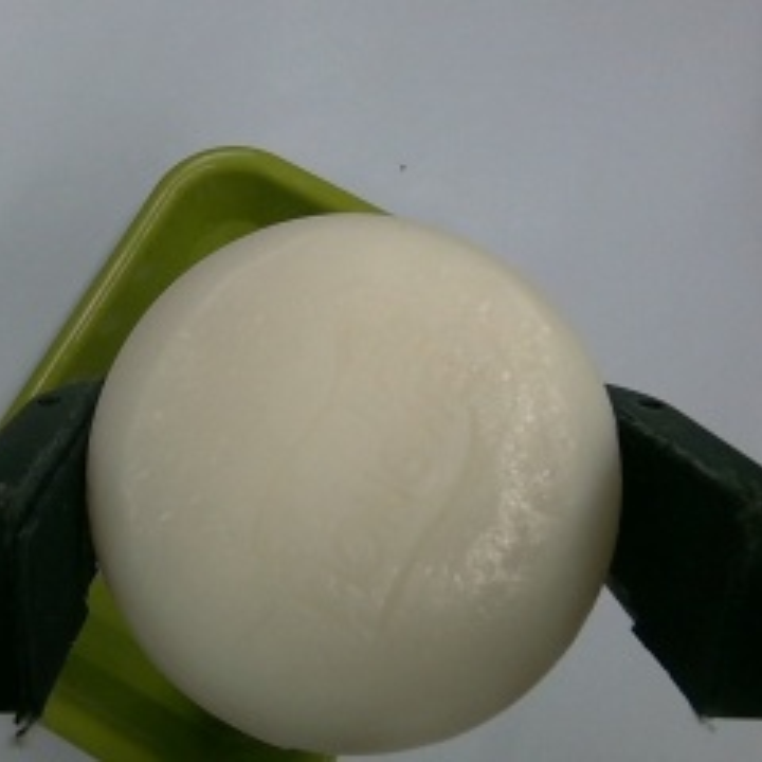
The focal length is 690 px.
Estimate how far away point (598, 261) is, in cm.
20.0
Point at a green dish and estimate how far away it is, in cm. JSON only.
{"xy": [236, 188], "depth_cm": 17.2}
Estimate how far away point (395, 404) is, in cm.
7.6
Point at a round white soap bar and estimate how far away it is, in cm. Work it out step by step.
Position in the image: (357, 461)
Edges: (90, 484), (617, 484)
Size in pixels = 617 - 90 = 527 px
Physical size ≈ 6.0 cm
Distance = focal length · physical size / size in pixels = 690 · 6.0 / 527 = 7.9 cm
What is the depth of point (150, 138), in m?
0.208
